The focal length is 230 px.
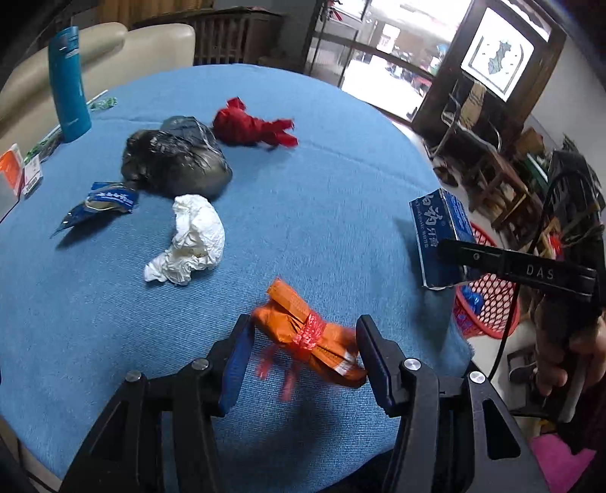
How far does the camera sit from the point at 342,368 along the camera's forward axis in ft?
0.340

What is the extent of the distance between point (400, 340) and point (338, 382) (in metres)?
0.078

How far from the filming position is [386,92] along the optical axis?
2.022 meters

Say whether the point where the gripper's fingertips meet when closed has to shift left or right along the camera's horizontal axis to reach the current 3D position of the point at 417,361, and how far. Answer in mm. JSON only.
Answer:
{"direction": "right", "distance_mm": 44}

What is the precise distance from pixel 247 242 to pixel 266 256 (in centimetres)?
1.9

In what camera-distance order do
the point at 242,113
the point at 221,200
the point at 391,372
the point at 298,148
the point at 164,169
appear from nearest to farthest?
the point at 391,372 → the point at 164,169 → the point at 221,200 → the point at 242,113 → the point at 298,148

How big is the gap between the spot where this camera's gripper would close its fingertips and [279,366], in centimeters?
3.5

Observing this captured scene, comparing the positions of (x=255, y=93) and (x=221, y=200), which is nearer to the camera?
(x=221, y=200)

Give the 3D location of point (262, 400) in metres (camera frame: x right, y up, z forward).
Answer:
(-0.024, -0.085, 0.121)

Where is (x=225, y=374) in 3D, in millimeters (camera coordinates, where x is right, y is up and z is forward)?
(-27, -40, 71)

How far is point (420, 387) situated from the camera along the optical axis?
61mm

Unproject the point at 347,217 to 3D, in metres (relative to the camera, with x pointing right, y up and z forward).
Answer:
(0.043, 0.041, 0.215)

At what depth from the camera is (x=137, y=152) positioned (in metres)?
0.154

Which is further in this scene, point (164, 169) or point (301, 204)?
point (301, 204)

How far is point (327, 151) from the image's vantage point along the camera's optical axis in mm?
273

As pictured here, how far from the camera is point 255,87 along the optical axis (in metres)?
0.373

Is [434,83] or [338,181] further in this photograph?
[434,83]

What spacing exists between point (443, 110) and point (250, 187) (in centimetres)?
256.6

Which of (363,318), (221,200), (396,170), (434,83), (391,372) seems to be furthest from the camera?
(434,83)

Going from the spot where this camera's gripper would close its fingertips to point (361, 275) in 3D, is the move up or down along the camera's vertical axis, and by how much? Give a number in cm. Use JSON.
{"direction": "up", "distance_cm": 2.2}

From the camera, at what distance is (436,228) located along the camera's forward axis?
0.582 feet

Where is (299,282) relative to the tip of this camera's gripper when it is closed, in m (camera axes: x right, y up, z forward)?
(-0.002, 0.019, 0.038)

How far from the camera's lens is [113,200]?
0.470ft

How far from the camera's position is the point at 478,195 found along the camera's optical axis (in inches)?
54.08

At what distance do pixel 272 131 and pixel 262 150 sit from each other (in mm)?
25

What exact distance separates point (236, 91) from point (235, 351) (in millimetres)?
456

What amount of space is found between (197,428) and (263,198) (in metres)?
0.189
